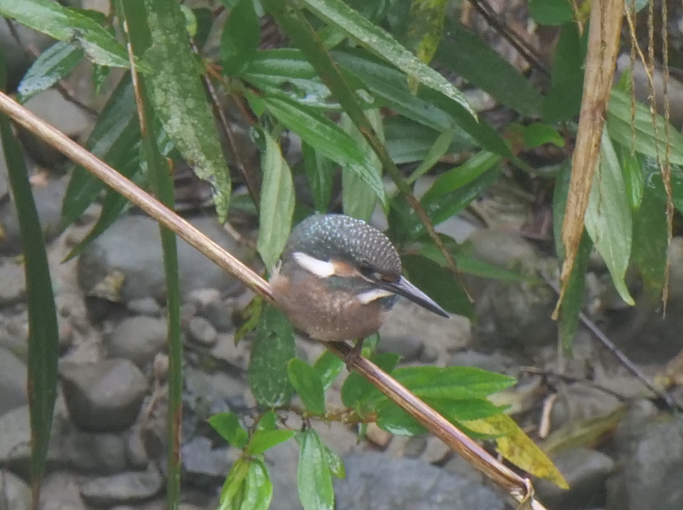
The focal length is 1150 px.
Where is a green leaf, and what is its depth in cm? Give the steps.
Position in the image: (578, 264)
Endpoints: (563, 163), (570, 348)
Apparent size = √((570 - 563)² + (348 - 163)²) = 185 px
Actual size ≈ 8.4 cm
Distance from the camera = focal length × actual size / apparent size = 1150 × 8.4 / 185 = 52.2 cm
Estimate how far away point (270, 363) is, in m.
0.503
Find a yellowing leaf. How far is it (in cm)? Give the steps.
Position in the image: (517, 447)
Endpoints: (471, 419), (568, 487)
Apparent size = √((568 - 471)² + (487 - 419)²) = 118 px
Actual size ≈ 5.0 cm
Distance from the camera = focal length × actual size / apparent size = 1150 × 5.0 / 118 = 48.7 cm
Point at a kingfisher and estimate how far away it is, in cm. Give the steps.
Position in the image: (340, 279)
Endpoints: (279, 263), (446, 312)
Apparent size = √((446 - 279)² + (312 - 263)²) = 174 px
Actual size ≈ 6.9 cm
Distance from the camera = focal length × actual size / apparent size = 1150 × 6.9 / 174 = 45.6 cm
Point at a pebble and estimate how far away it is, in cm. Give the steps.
Position in the image: (142, 262)
Endpoints: (78, 266), (248, 256)
Apparent size = √((248 - 78)² + (266 - 256)²) = 170 px
Actual size ≈ 10.5 cm
Distance from the camera = focal length × actual size / apparent size = 1150 × 10.5 / 170 = 71.0 cm
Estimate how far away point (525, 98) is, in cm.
51.3
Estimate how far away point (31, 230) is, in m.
0.458
